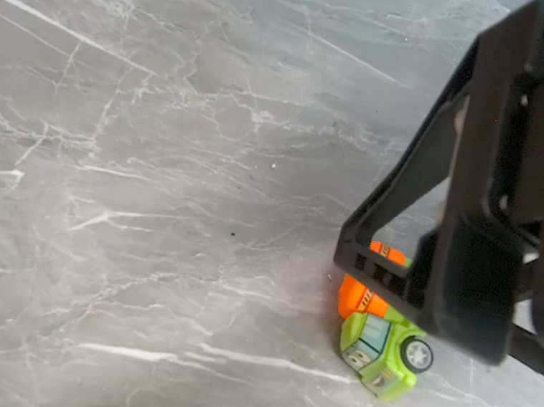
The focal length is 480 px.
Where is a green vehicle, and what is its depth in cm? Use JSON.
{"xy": [387, 352], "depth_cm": 16.6}
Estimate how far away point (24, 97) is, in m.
0.19
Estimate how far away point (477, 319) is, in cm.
9.3
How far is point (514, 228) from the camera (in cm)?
8.8
